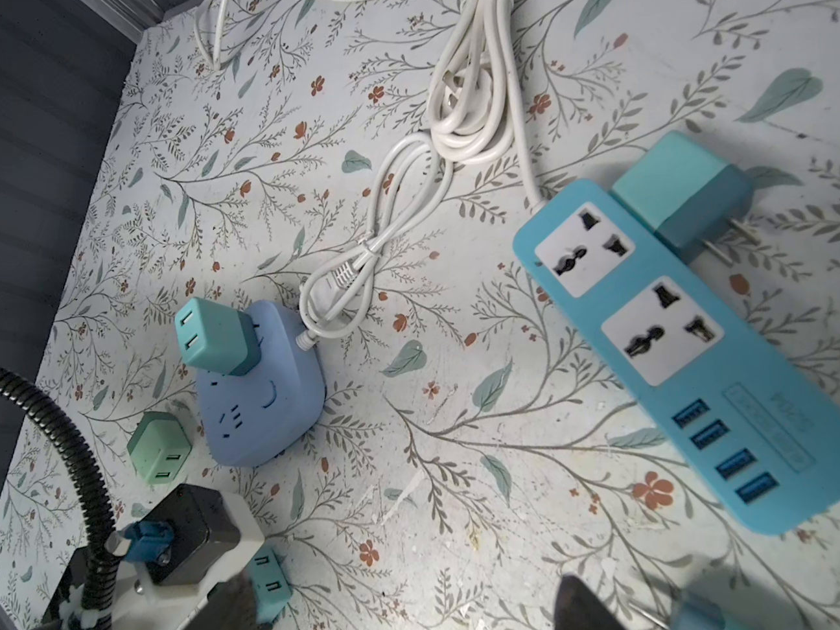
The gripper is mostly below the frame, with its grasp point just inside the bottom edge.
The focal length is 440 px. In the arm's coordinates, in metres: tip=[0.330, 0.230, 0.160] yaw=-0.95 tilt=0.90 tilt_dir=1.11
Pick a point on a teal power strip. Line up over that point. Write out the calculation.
Teal power strip: at (693, 355)
Where the gripper would land: (553, 536)
Gap right in the picture ≈ 0.070 m
Gap up in the picture ≈ 0.070 m
Picture right, in the arm's axes = (cos(yaw), sin(yaw)) = (cos(-0.95), sin(-0.95)) = (0.582, -0.813)
Picture up, in the arm's axes = (-sin(yaw), cos(yaw)) = (0.813, 0.582)
Move = gap right × picture right + gap up × picture up = 0.070 × (0.582, -0.813) + 0.070 × (0.813, 0.582) = (0.098, -0.016) m
Goal = tip + move = (0.330, 0.230) + (0.098, -0.016) = (0.428, 0.214) m
Length of the move = √(0.098² + (-0.016)²) = 0.099 m
Lined up already (within 0.02 m)? 0.099 ≥ 0.02, so no
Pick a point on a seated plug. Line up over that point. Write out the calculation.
Seated plug: at (209, 334)
Where the gripper would land: (553, 536)
Gap right in the picture ≈ -0.186 m
Gap up in the picture ≈ 0.112 m
Picture right, in the arm's axes = (cos(yaw), sin(yaw)) = (cos(-0.95), sin(-0.95)) = (0.582, -0.813)
Picture up, in the arm's axes = (-sin(yaw), cos(yaw)) = (0.813, 0.582)
Move = gap right × picture right + gap up × picture up = -0.186 × (0.582, -0.813) + 0.112 × (0.813, 0.582) = (-0.017, 0.216) m
Goal = tip + move = (0.330, 0.230) + (-0.017, 0.216) = (0.313, 0.446) m
Length of the move = √((-0.017)² + 0.216²) = 0.217 m
Lined up already (within 0.02 m)? 0.217 ≥ 0.02, so no
